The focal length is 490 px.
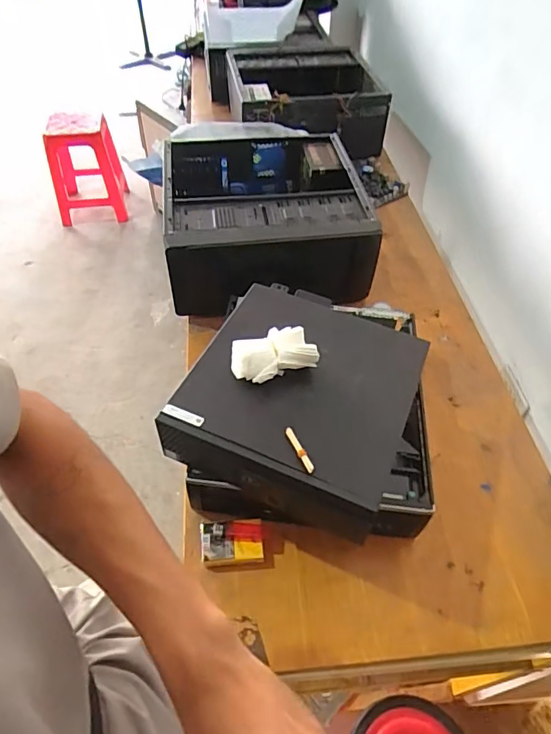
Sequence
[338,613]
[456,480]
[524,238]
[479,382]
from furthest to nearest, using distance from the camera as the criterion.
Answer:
[524,238]
[479,382]
[456,480]
[338,613]

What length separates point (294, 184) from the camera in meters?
1.220

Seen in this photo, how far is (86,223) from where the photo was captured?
8.299ft

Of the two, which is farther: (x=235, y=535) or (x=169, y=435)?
(x=235, y=535)

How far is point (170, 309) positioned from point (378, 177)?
1.059 meters

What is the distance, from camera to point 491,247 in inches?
54.36

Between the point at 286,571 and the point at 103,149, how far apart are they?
2.263 metres

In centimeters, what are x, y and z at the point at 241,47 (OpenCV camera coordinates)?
(-10.7, -101.3, 151.5)

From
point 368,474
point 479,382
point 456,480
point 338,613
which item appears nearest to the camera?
point 368,474

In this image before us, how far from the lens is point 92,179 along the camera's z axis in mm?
2527

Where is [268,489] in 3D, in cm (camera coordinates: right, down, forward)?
(-0.8, 15.3, 61.3)

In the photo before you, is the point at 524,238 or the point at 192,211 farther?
the point at 524,238

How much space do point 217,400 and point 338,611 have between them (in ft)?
1.071

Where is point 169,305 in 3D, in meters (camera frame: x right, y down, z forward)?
(-0.456, -0.265, 2.085)

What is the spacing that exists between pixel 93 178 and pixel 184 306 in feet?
6.044

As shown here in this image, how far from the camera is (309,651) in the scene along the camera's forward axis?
0.629m

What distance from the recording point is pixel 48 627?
32.6cm

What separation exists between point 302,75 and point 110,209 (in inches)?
49.84

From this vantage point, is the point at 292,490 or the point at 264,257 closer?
the point at 292,490

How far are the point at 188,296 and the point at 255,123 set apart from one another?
0.627 m

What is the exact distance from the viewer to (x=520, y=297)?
51.47 inches

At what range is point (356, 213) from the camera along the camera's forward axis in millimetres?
962

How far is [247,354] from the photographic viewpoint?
25.21 inches
